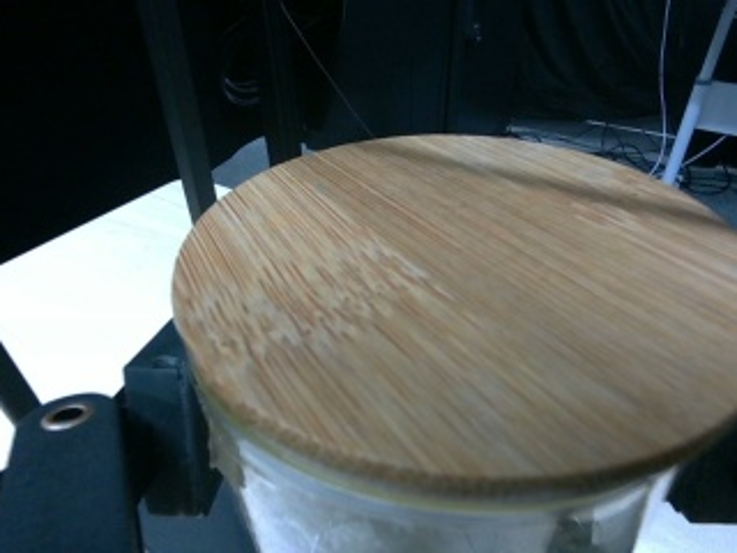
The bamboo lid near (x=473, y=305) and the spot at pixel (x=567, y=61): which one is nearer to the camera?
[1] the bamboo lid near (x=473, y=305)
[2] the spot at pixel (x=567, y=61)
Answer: [1] the bamboo lid near (x=473, y=305)
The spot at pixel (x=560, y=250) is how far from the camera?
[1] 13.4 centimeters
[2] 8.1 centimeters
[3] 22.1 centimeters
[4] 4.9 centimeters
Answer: [2] 8.1 centimeters
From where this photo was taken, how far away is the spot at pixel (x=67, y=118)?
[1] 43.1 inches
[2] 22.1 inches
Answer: [1] 43.1 inches
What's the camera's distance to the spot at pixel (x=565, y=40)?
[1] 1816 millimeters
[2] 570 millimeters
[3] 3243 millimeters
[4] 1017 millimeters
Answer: [1] 1816 millimeters
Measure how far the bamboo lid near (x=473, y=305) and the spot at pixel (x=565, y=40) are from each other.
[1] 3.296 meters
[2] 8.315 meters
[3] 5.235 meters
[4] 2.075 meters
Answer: [4] 2.075 meters
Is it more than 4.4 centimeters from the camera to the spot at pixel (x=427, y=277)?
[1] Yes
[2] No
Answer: [1] Yes
